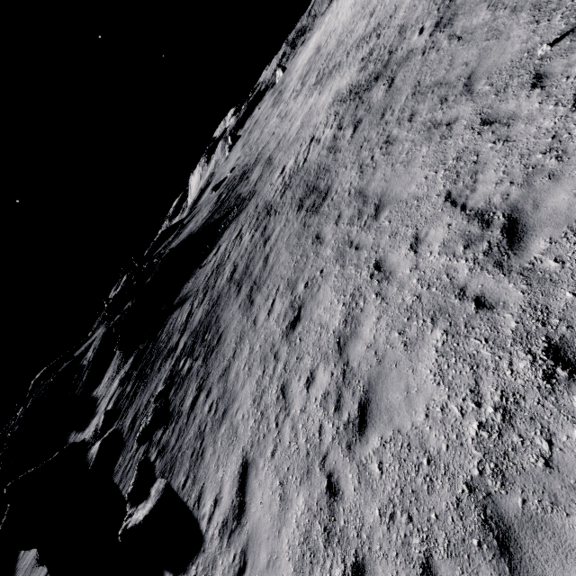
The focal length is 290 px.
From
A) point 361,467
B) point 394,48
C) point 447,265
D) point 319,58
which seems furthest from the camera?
point 319,58

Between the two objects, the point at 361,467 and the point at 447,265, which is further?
the point at 447,265

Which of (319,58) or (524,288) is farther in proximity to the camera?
(319,58)

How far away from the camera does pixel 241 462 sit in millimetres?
7648

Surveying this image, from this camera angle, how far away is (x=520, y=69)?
6.70m

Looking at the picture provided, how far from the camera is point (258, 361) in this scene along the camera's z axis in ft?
31.5

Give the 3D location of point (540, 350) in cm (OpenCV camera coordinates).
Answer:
(332, 82, 379)

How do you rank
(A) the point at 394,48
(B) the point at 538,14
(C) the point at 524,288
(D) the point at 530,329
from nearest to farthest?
(D) the point at 530,329, (C) the point at 524,288, (B) the point at 538,14, (A) the point at 394,48

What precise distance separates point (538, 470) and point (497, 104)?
24.7ft

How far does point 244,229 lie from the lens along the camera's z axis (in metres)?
20.2

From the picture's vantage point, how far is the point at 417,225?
6.88 meters

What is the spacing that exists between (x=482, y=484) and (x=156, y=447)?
41.0 ft

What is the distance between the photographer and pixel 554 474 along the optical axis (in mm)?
3143

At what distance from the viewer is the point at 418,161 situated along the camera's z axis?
8.16 metres

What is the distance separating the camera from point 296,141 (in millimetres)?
22688

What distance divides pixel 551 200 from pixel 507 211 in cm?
61

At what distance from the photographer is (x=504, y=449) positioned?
11.7 feet

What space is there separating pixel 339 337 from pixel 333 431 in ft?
7.02

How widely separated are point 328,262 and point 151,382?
14.3 metres

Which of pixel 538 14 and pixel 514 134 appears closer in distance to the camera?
pixel 514 134

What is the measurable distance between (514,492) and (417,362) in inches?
82.2

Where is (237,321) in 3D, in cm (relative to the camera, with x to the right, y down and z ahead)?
(-226, 150, 1277)

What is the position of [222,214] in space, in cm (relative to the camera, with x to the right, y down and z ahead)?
(-692, -778, 3056)
